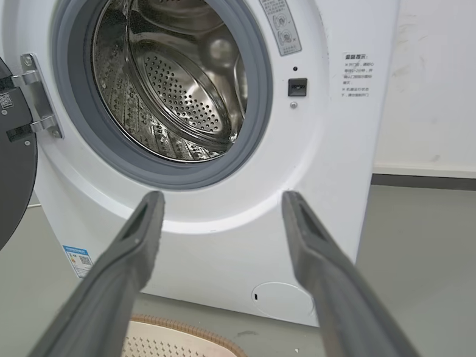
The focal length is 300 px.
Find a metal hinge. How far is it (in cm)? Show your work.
Pixel: (26, 81)
Edges: (20, 58), (45, 129)
Span in pixels = √((45 - 20)² + (129 - 58)²) = 75 px
Physical span ≈ 11.5 cm
Depth = focal length × physical span / span in pixels = 300 × 11.5 / 75 = 46.0 cm
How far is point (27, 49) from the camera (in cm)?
46.1
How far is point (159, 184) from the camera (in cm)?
51.6
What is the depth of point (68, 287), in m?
0.760
